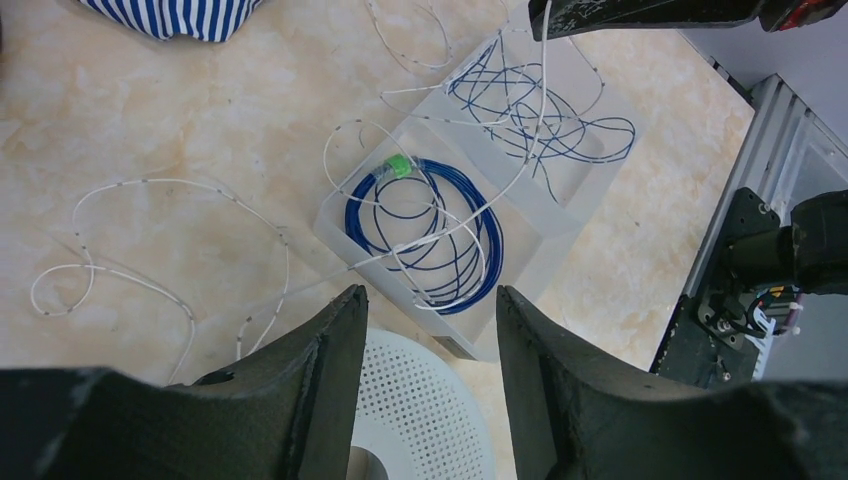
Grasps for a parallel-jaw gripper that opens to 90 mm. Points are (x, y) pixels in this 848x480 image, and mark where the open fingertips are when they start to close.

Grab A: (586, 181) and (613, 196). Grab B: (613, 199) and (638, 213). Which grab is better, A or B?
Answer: A

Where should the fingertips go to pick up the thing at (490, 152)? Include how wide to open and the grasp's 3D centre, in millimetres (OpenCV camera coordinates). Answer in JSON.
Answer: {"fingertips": [[453, 58], [472, 82]], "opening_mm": 29, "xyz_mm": [30, -161, 411]}

